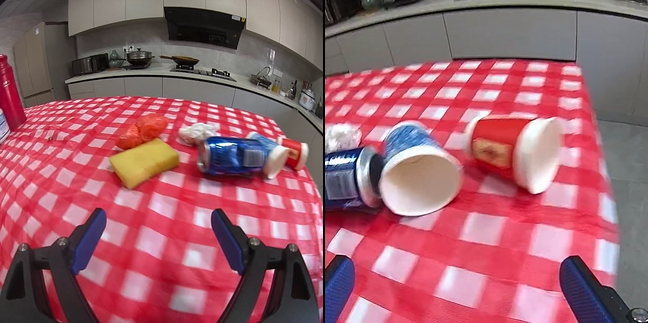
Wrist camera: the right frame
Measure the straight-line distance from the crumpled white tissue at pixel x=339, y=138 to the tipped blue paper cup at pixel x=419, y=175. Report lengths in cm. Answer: Roughly 15.0 centimetres
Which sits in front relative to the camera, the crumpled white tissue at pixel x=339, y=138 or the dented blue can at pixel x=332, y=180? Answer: The dented blue can
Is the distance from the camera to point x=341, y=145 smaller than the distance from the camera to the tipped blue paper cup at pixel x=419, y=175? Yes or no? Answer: No
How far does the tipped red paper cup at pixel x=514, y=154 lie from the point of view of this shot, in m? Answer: Roughly 0.225 metres
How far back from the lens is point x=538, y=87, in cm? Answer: Roughly 40.3 centimetres
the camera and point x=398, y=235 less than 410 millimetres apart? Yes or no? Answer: Yes
